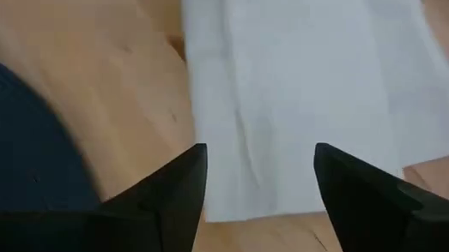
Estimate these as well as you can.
In gripper coordinates, the offset from the fingertips to the white napkin at column 319, row 66 is 5.6 cm right, 0.9 cm up and 11.4 cm forward.
